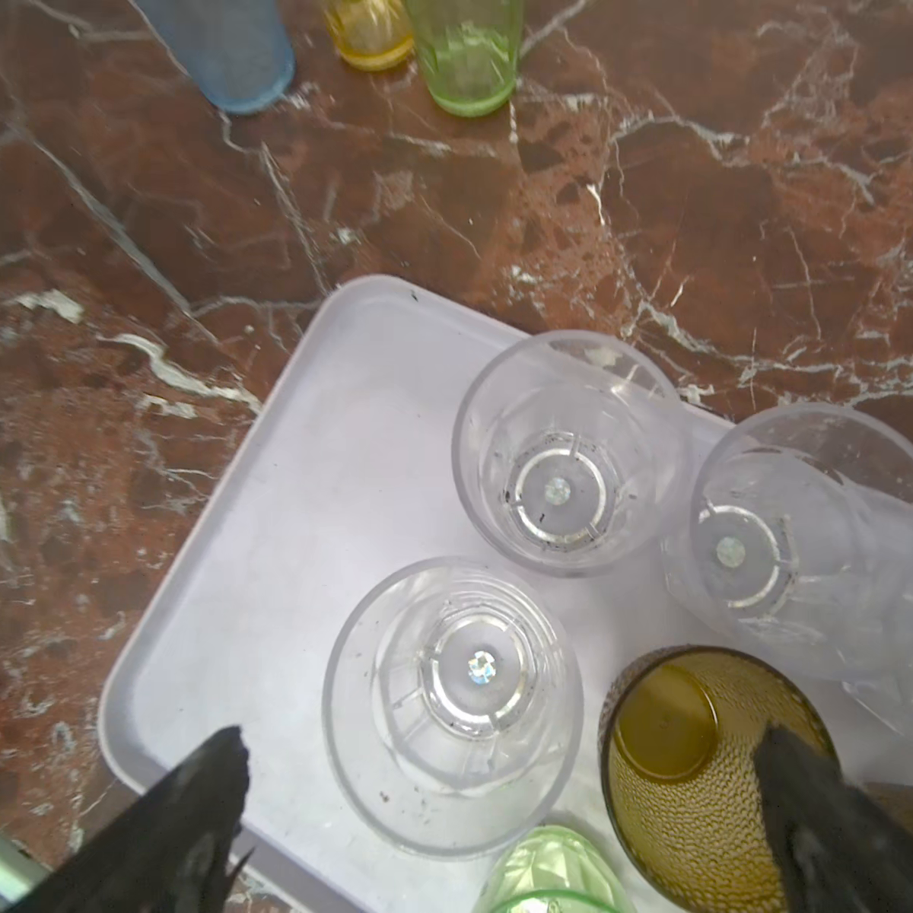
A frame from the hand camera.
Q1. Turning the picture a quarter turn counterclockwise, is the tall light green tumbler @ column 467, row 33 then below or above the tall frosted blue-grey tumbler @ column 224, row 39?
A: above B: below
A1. A

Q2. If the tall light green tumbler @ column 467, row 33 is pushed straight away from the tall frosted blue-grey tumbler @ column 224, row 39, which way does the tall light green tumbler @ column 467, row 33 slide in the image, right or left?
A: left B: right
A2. B

